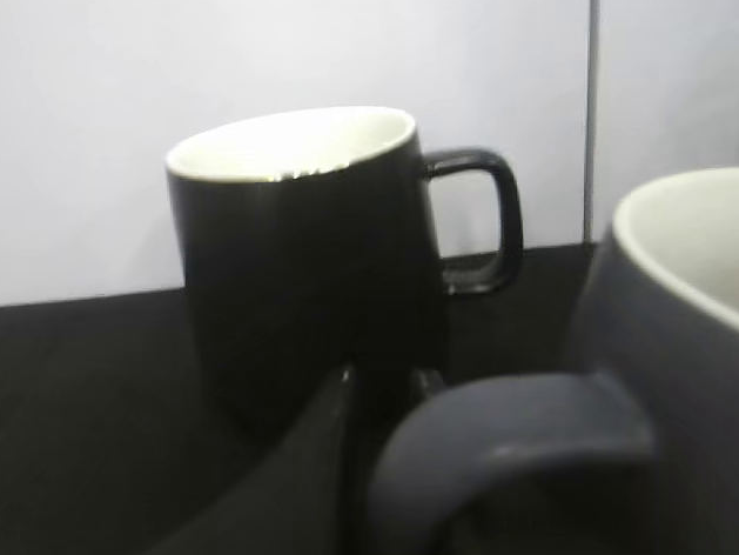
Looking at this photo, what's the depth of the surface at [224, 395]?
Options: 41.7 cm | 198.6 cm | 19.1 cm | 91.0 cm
19.1 cm
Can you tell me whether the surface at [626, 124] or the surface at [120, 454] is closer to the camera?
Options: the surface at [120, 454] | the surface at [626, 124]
the surface at [120, 454]
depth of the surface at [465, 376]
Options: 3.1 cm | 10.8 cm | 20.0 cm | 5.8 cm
20.0 cm
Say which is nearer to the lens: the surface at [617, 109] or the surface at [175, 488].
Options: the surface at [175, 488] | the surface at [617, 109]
the surface at [175, 488]
